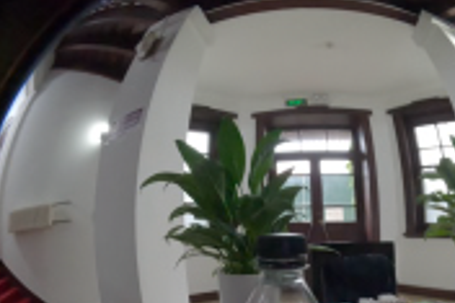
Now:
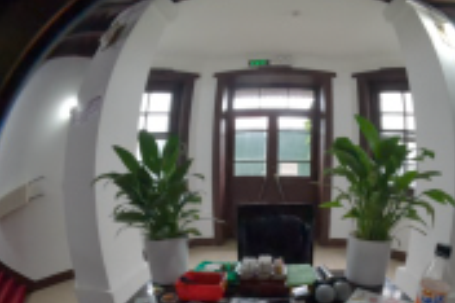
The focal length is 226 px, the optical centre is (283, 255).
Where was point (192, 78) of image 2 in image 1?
[230, 118]
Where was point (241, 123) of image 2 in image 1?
[283, 166]
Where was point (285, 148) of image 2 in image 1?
[329, 193]
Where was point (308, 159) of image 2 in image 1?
[353, 203]
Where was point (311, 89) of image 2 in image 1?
[349, 129]
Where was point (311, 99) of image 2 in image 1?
[350, 140]
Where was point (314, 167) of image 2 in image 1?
[359, 211]
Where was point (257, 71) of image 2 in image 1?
[295, 111]
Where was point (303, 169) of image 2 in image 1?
[349, 214]
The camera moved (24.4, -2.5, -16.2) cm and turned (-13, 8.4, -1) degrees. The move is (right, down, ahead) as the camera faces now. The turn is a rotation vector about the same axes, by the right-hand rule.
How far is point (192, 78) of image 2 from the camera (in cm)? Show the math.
Match in image 1: (230, 118)
Lens distortion: too large to triangulate
Depth: about 268.7 cm
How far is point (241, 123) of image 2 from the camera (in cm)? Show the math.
Match in image 1: (283, 166)
Lens distortion: too large to triangulate
Depth: about 348.5 cm
